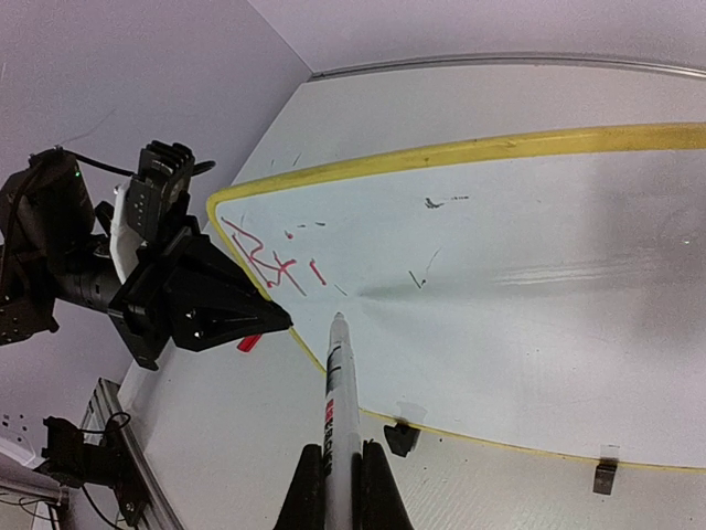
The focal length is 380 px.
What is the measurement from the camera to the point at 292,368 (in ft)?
1.277

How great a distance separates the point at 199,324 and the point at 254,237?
0.085m

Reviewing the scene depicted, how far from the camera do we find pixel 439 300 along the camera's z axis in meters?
0.154

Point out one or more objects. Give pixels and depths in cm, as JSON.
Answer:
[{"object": "marker", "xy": [340, 387], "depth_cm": 11.9}]

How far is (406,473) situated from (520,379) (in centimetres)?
15.9

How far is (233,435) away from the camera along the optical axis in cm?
39.2

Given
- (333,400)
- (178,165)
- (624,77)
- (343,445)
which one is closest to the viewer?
(343,445)

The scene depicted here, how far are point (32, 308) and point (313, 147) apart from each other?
0.448 meters

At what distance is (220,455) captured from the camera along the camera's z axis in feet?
1.282

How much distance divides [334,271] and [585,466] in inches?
8.54

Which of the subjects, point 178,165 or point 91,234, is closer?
point 178,165

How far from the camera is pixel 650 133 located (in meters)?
0.069

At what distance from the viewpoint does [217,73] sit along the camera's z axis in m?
0.608

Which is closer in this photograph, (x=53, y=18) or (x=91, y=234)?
(x=91, y=234)

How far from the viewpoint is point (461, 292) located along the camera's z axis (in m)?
0.144

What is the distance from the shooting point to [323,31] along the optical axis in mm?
589

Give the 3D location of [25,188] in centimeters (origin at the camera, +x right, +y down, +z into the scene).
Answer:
(-21.0, -5.0, 18.6)

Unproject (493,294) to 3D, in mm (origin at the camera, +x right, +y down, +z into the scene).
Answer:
(56, 11, 136)
